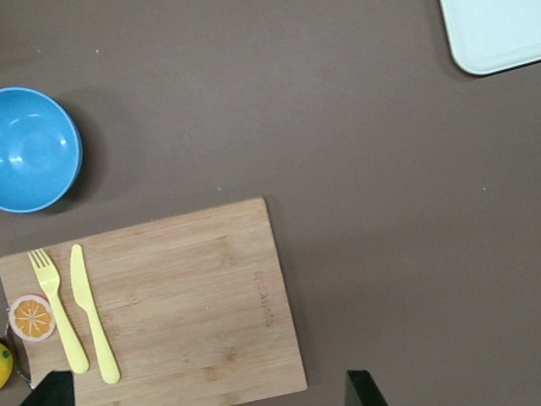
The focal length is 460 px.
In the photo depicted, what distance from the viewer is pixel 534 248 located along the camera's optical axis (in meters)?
0.56

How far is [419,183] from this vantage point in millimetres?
548

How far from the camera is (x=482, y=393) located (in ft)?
1.87

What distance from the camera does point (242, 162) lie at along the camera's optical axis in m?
0.54

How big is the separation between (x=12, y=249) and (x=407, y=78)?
0.51m

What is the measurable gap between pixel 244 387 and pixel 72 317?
223 millimetres

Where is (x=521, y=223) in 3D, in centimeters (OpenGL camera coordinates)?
(29.3, -2.4, -55.5)

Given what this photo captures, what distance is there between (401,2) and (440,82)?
0.10 meters

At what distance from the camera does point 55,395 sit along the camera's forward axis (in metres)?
0.13

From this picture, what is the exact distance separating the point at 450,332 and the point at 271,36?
0.41 metres

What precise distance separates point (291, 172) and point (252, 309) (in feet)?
0.55

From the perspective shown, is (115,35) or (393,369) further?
(393,369)

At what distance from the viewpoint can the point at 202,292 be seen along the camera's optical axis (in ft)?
1.76

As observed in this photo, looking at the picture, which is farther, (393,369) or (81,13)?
(393,369)

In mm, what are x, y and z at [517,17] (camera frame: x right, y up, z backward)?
(277, 208, -534)

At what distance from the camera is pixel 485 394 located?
1.870ft

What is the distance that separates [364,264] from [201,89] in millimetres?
282

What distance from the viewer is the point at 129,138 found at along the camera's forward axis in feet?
1.75

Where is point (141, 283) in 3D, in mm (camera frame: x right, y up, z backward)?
(-153, -95, -534)

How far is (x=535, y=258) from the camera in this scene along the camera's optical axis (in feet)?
1.83
